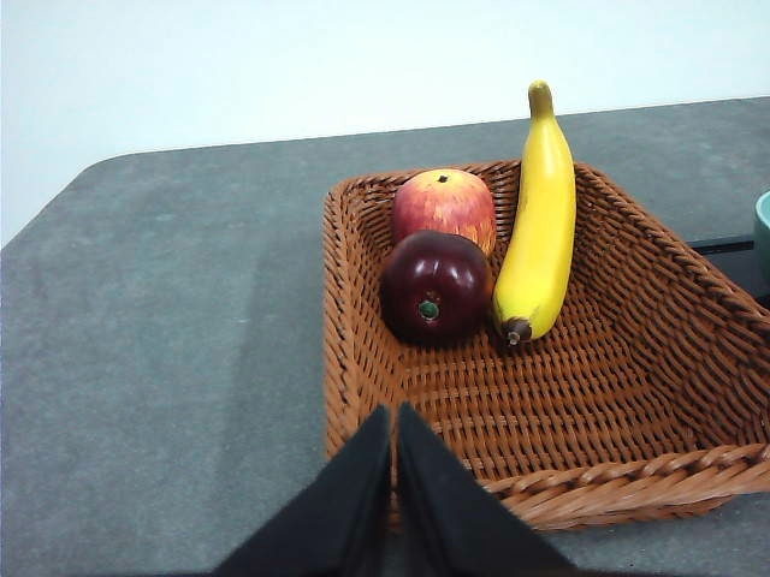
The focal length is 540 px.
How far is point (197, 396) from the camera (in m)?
0.308
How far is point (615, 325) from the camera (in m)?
0.325
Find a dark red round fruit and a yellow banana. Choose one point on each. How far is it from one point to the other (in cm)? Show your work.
Dark red round fruit: at (437, 287), depth: about 28.9 cm
Yellow banana: at (531, 287), depth: about 29.6 cm
Difference in the image plane: about 5.1 cm
Depth difference = 29.6 - 28.9 = 0.7 cm
Distance = sqrt(difference in the image plane^2 + depth difference^2) = sqrt(5.1^2 + 0.7^2) = 5.1 cm
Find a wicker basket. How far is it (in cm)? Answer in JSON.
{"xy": [627, 415], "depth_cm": 26.8}
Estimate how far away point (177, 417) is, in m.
0.295
